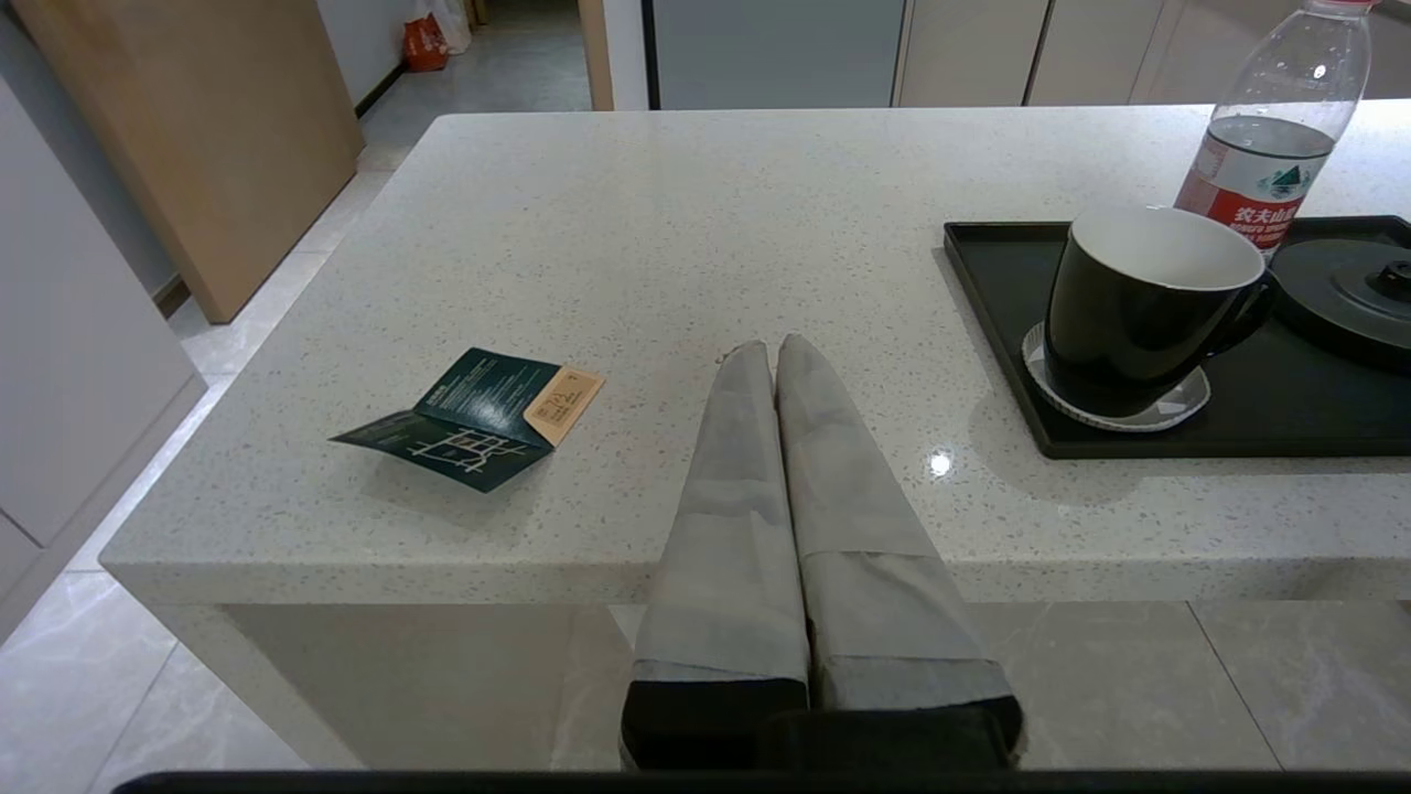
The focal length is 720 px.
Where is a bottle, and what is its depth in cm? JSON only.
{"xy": [1281, 117], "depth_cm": 39.2}
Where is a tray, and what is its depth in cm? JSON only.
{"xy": [1305, 404], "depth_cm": 42.2}
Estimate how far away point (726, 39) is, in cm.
183.4
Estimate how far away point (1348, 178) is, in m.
0.67
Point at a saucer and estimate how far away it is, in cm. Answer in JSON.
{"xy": [1183, 400], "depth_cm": 41.3}
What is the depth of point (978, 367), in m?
0.46
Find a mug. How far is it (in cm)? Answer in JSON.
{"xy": [1163, 293], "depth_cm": 34.0}
